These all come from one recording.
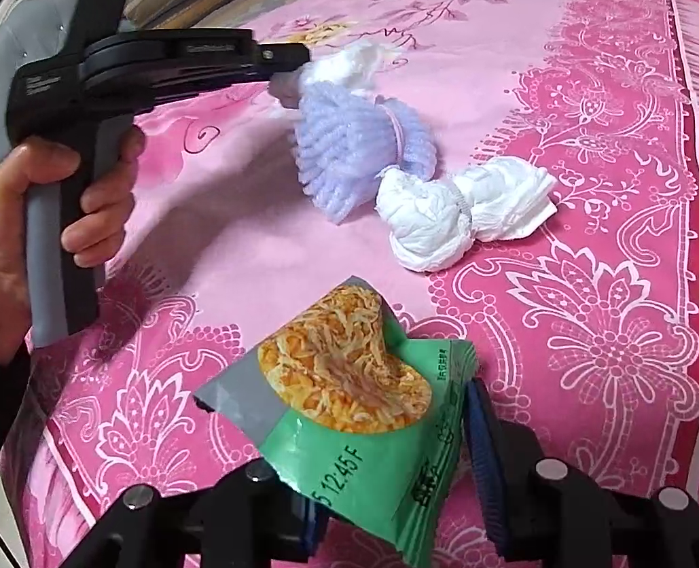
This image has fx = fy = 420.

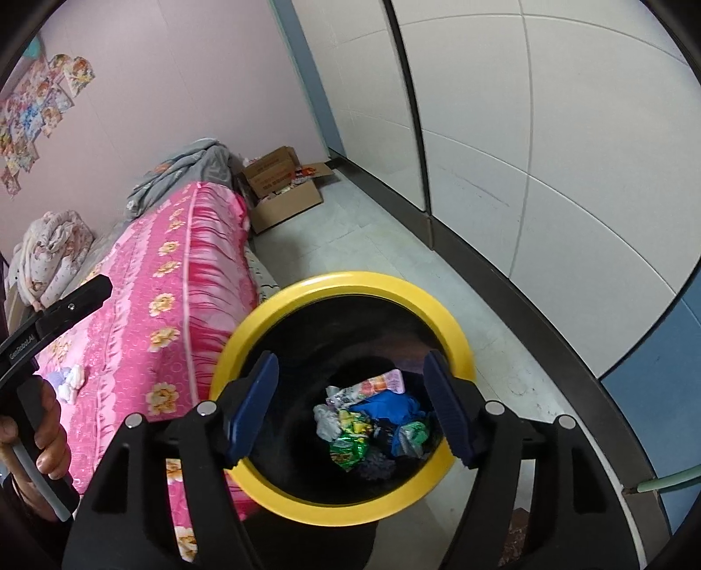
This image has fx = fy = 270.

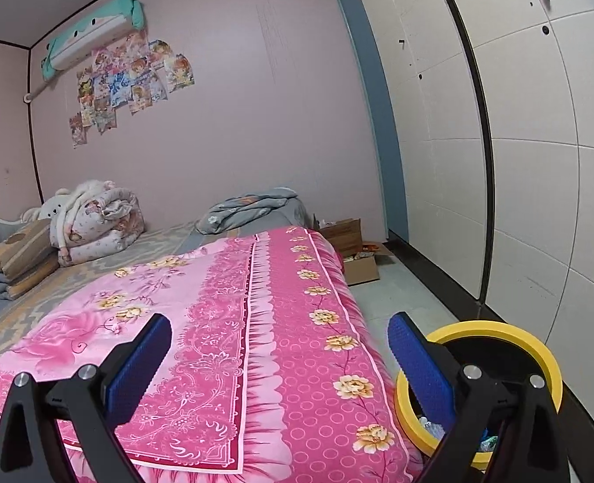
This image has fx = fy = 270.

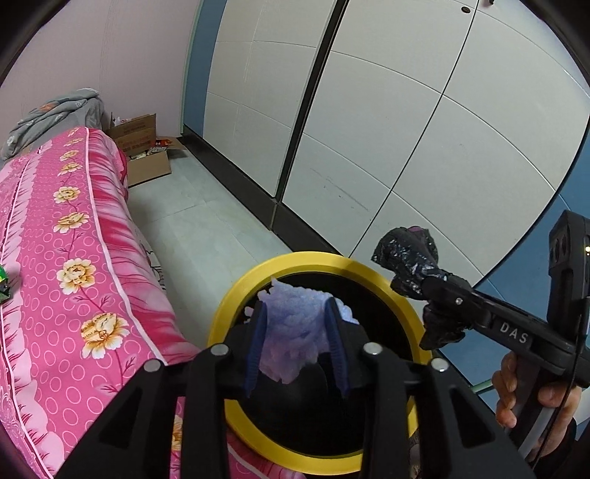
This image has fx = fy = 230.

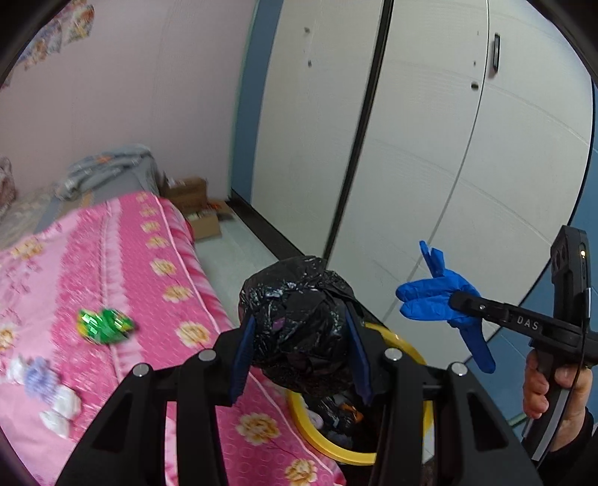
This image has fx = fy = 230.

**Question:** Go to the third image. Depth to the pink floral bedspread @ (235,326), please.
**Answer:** 18.1 in

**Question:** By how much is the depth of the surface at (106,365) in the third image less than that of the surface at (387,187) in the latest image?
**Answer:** 25.8 in

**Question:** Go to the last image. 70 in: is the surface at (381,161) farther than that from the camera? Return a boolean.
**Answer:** false

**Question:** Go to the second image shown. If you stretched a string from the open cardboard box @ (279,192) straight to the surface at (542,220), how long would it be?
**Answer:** 53.3 in

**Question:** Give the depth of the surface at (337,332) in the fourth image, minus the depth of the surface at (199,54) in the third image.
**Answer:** -55.5 in

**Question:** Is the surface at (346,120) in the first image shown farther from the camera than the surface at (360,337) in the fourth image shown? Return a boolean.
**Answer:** true

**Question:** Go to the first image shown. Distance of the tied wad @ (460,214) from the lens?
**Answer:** 6.7 in

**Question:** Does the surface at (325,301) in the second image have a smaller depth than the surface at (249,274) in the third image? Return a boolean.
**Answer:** true

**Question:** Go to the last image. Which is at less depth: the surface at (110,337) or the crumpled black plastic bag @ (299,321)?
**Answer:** the crumpled black plastic bag @ (299,321)

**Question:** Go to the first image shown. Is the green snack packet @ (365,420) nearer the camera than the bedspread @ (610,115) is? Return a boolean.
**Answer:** true

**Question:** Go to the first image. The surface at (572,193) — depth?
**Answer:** 7.5 in

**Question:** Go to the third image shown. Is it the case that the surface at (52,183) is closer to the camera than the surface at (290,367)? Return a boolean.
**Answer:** false

